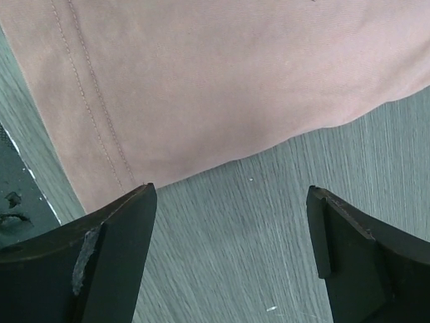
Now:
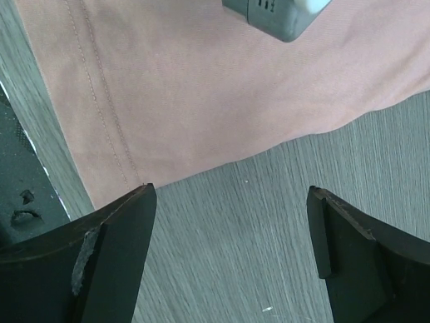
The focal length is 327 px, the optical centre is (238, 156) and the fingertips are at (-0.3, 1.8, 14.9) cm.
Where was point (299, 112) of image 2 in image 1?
[308, 105]
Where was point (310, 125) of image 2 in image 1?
[321, 118]
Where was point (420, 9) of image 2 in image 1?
out of view
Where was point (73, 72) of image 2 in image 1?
[57, 65]
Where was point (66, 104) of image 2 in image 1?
[50, 101]
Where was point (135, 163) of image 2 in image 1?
[130, 164]
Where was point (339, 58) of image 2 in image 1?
[353, 45]
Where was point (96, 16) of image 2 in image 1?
out of view
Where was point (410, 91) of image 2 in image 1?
[428, 81]
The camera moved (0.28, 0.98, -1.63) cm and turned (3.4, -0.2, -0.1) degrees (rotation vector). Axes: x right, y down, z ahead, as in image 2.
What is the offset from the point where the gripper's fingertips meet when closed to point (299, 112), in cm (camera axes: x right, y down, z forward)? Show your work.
Match in image 1: (308, 105)
Lens distortion: small
Corrected for the turn = (308, 105) rotated by (-3.4, 0.2, 0.1) degrees = (309, 125)
Parallax in y = 125 - 112 = 13 px
Pixels from centre = 125 - 156 = -31 px
Depth = (focal length · move down - pixels from centre · move ahead) / parallax = (327 · 0.98 - (-31) · (-1.63)) / 13 = (320.46 - 50.53) / 13 = 269.93 / 13 = 20.8 cm
Right of the camera = (x - centre x) · depth / focal length = (299 - 238) · 20.8 / 327 = 3.9 cm
Down from the camera = (y - centre y) · depth / focal length = (112 - 156) · 20.8 / 327 = -2.8 cm
Offset = (right, down, depth) - fingertips = (3.9, -2.8, 20.8) - (-0.3, 1.8, 14.9) = (4.2, -4.6, 5.9) cm
If I closed now, would that point be between the fingertips? no
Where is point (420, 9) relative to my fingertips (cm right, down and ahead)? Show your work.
Match in image 1: out of view, so can't triangulate
Estimated depth ≈ 22.4 cm
Right of the camera ≈ 12.7 cm
Down from the camera ≈ -10.2 cm
Offset = (right, down, depth) - fingertips = (12.7, -10.2, 22.4) - (-0.3, 1.8, 14.9) = (13.0, -12.0, 7.5) cm
If I closed now, would that point be between the fingertips? no
